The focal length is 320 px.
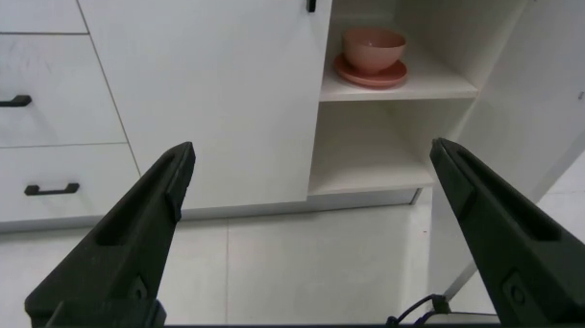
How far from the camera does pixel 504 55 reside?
633mm

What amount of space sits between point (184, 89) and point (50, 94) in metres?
0.234

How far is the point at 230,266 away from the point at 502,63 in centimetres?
75.3

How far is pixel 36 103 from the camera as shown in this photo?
0.568m

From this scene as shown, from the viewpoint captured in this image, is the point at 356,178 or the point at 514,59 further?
the point at 356,178

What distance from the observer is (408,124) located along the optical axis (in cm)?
98.3

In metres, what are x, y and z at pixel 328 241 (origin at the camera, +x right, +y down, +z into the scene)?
(0.096, 0.210, 0.847)

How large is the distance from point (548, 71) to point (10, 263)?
4.016ft

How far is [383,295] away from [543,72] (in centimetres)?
56.8

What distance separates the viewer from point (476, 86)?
2.321 ft

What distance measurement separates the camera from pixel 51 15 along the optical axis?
0.484 meters

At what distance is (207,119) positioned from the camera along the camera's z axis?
62.0 cm

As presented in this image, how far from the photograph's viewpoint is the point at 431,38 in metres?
0.854

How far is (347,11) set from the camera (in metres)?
1.025

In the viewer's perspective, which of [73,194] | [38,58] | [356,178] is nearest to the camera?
[38,58]

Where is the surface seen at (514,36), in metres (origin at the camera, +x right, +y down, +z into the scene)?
(0.430, -0.246, 0.611)

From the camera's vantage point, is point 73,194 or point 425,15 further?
point 425,15

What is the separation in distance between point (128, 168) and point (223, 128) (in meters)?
0.230

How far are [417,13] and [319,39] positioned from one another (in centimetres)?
53.1

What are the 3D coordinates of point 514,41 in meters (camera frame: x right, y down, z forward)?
(0.431, -0.237, 0.612)

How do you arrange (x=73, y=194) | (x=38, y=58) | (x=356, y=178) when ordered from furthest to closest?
(x=356, y=178) → (x=73, y=194) → (x=38, y=58)

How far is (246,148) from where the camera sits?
672 mm

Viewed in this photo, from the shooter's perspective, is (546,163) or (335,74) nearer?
(546,163)
